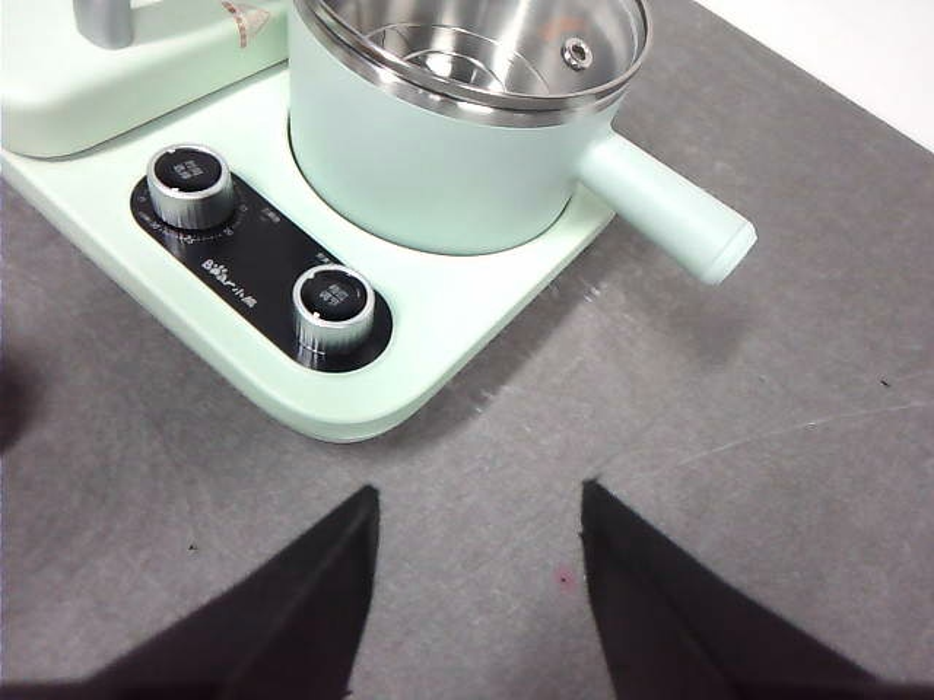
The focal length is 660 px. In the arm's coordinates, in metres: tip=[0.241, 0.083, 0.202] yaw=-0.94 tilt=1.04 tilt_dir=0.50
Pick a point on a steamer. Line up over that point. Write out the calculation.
Steamer: pixel (451, 159)
Going straight down, the gripper lands at: (381, 691)
Error right in the picture ≈ 0.000 m
Error up in the picture ≈ 0.172 m
Picture right, in the arm's axes = (cos(yaw), sin(yaw)) = (cos(-0.94), sin(-0.94)) = (0.590, -0.808)
Picture up, in the arm's axes = (-sin(yaw), cos(yaw)) = (0.808, 0.590)
Move = error right · picture right + error up · picture up = 0.000 · (0.590, -0.808) + 0.172 · (0.808, 0.590) = (0.139, 0.101) m
New position = tip + move = (0.241, 0.083) + (0.139, 0.101) = (0.380, 0.184) m
Length of the move = √(0.139² + 0.101²) = 0.172 m
Lined up before moving (within 0.02 m)? 0.172 ≥ 0.02, so no
